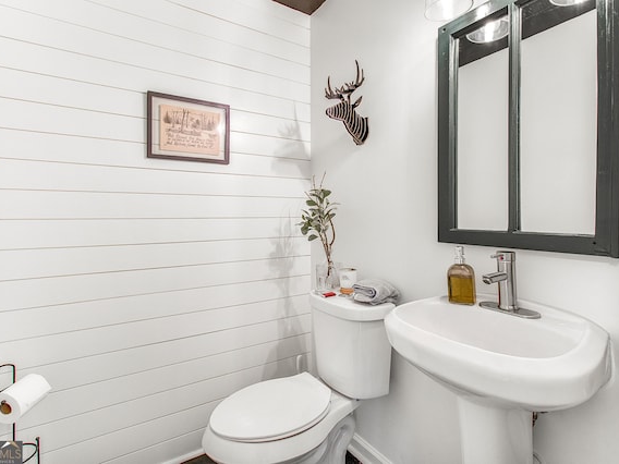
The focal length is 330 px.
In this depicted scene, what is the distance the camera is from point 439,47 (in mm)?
1274

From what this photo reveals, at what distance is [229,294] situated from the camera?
1.75 meters

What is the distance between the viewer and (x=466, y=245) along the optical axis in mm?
1227

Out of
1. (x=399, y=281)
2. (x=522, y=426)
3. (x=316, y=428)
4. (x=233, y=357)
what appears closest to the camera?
(x=522, y=426)

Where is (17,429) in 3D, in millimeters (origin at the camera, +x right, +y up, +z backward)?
(-1107, -751, -1232)

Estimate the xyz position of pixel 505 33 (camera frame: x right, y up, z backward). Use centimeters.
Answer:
(65, 66, -112)

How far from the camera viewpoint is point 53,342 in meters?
1.31

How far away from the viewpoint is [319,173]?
1.98 m

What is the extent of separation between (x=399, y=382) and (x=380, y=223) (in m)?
0.72

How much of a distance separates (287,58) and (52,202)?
1422mm

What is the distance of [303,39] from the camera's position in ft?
6.63

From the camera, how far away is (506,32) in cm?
112

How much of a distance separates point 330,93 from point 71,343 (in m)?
1.65

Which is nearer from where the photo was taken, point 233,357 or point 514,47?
point 514,47

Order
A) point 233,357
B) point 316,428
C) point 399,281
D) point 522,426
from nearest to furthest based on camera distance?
point 522,426
point 316,428
point 399,281
point 233,357

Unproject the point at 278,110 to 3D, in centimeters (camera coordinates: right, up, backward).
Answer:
(-18, 70, -191)

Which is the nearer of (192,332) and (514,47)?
(514,47)

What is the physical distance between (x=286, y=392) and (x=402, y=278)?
2.28 ft

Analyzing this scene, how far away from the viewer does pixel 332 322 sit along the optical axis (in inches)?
57.3

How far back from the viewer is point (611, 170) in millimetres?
876

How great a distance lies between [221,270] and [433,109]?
1.24 m

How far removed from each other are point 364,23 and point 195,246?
138cm

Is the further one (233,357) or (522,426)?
(233,357)
